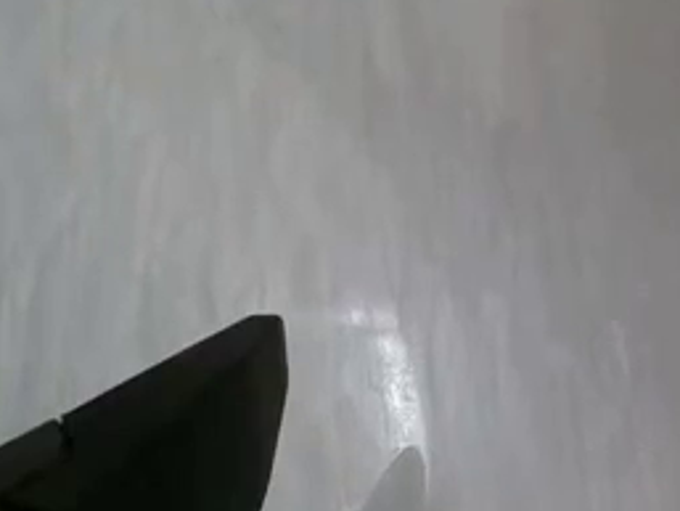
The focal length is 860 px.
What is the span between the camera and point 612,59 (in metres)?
0.238

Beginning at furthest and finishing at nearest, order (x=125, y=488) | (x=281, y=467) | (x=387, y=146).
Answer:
(x=387, y=146), (x=281, y=467), (x=125, y=488)

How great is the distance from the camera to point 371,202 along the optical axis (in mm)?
214

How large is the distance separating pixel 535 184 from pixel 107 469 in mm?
172

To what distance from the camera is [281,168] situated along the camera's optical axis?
213 millimetres

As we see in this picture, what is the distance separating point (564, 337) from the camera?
212 millimetres

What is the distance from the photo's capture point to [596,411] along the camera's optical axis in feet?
0.683

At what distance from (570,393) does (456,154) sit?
0.221ft

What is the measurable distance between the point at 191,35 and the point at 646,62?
0.128 meters

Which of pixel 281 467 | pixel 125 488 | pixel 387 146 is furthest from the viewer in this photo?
pixel 387 146

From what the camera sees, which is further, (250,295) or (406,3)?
(406,3)

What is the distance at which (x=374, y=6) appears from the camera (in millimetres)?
230

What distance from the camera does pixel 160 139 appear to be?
21.1cm

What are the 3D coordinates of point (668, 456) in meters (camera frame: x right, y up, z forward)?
(0.082, -0.051, 0.208)

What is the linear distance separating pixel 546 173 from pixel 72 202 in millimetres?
117

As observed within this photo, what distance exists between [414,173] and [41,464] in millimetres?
157

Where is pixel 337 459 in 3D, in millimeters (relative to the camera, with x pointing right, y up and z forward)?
(0, -45, 196)

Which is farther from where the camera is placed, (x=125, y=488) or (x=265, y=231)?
(x=265, y=231)

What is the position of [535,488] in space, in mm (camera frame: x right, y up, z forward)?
(47, -55, 200)

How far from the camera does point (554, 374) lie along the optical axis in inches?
8.23

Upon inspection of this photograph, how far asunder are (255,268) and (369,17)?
0.076 metres

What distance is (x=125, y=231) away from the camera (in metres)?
0.203

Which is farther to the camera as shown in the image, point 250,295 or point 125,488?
point 250,295
